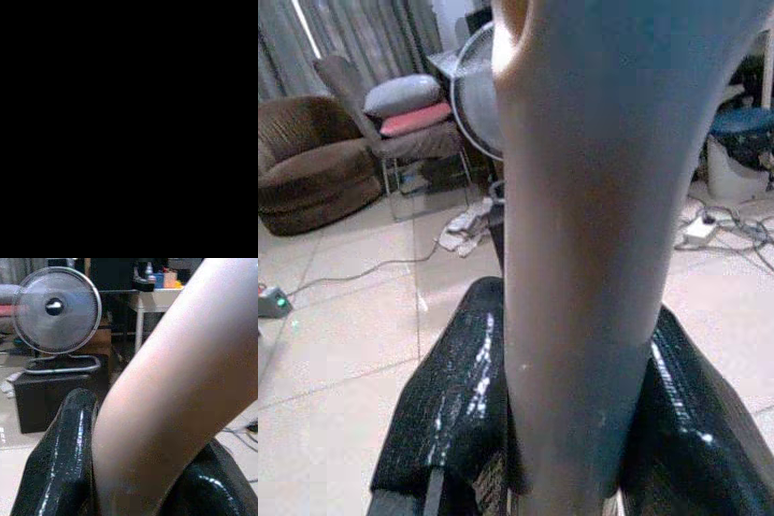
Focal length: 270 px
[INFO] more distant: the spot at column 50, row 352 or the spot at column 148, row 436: the spot at column 50, row 352
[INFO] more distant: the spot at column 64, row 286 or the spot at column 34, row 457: the spot at column 64, row 286
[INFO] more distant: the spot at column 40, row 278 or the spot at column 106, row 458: the spot at column 40, row 278
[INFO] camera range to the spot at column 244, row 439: 50.6 in
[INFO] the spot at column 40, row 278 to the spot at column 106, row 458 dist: 50.6 in
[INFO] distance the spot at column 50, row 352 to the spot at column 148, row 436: 47.5 in
